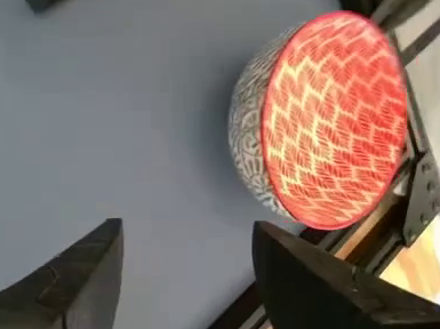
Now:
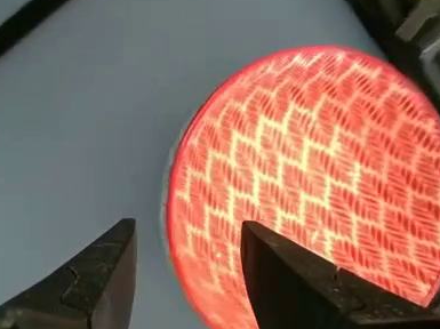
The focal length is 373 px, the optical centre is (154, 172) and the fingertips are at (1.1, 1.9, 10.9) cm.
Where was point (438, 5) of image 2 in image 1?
[392, 7]
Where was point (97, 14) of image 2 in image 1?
out of view
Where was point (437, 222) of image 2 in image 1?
[389, 145]
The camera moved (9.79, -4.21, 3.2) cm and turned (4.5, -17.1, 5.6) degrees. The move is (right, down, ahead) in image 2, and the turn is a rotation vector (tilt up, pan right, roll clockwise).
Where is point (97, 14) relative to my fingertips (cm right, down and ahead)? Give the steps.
Match in image 1: out of view, so can't triangulate
Estimated depth: about 15.4 cm
Right of the camera = (x - centre x) * depth / focal length = (97 - 154) * 15.4 / 373 = -2.4 cm
Down from the camera = (y - centre y) * depth / focal length = (14 - 172) * 15.4 / 373 = -6.5 cm
From the fingertips = (right, down, depth) - fingertips = (-2.4, -6.5, 15.4) - (1.1, 1.9, 10.9) = (-3.5, -8.4, 4.5) cm
Is that point where the fingertips would close? no
